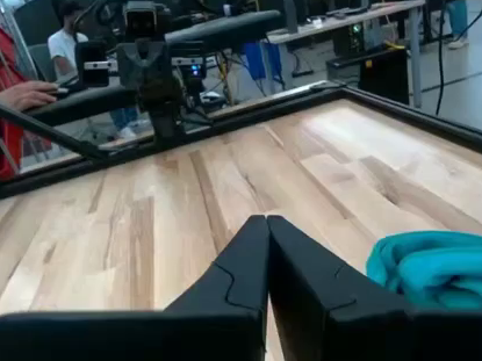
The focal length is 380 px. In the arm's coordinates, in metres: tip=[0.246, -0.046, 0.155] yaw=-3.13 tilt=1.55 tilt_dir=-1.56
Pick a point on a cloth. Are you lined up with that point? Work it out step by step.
Cloth: pixel (454, 271)
Spot straight below the gripper: below the picture
Gap right in the picture ≈ 0.109 m
Gap up in the picture ≈ 0.104 m
Picture right, in the arm's axes = (cos(yaw), sin(yaw)) = (cos(-3.13), sin(-3.13)) = (-1.000, -0.012)
Picture up, in the arm's axes = (-sin(yaw), cos(yaw)) = (0.012, -1.000)
Move = gap right · picture right + gap up · picture up = 0.109 · (-1.000, -0.012) + 0.104 · (0.012, -1.000) = (-0.108, -0.105) m
Target = tip + move = (0.246, -0.046) + (-0.108, -0.105) = (0.138, -0.151) m
Distance to move = √((-0.108)² + (-0.105)²) = 0.151 m
Lined up (within 0.02 m)? 0.151 ≥ 0.02, so no
